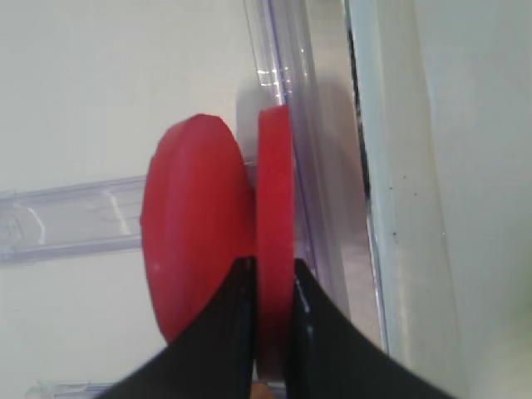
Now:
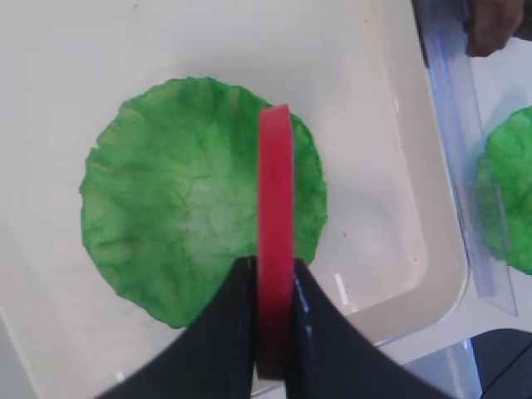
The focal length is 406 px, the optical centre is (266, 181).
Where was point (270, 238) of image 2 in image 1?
moved
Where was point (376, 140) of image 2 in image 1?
out of view
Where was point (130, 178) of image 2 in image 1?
out of view
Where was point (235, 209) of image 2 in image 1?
out of view
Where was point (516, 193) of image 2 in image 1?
out of view
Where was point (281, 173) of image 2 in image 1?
moved
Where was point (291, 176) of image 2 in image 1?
moved
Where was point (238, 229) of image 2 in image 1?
out of view
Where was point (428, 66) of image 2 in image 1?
out of view
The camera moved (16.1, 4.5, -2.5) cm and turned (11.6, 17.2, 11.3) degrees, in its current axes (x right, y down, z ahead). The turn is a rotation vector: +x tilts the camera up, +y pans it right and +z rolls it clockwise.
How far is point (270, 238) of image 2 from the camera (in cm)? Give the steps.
Match in image 1: it moved, so can't triangulate
Depth by eye ≈ 9.0 cm
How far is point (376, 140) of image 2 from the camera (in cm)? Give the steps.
Match in image 1: out of view, so can't triangulate
Depth by eye ≈ 23.2 cm
